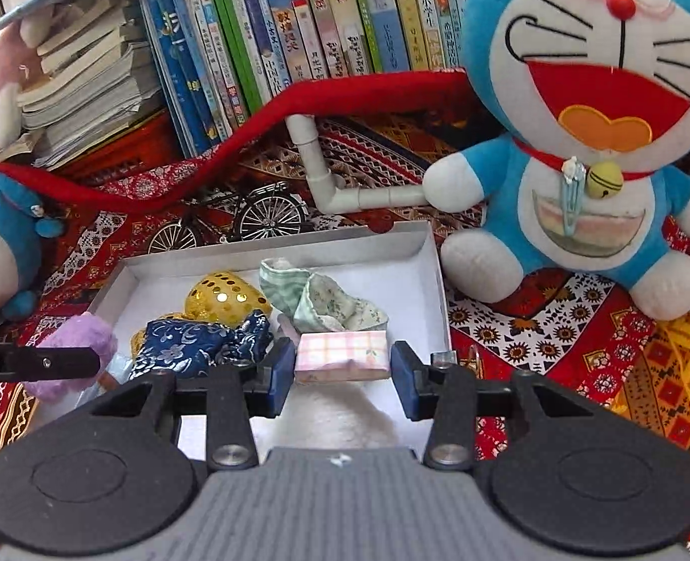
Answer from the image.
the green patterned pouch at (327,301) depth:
8.7 inches
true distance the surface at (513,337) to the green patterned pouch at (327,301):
4.8 inches
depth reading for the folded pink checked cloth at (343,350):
5.8 inches
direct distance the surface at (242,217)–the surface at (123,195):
5.4 inches
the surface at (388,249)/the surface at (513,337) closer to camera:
the surface at (513,337)
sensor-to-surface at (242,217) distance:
14.1 inches
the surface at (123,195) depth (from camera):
13.3 inches
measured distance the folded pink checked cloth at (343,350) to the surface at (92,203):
14.0 inches
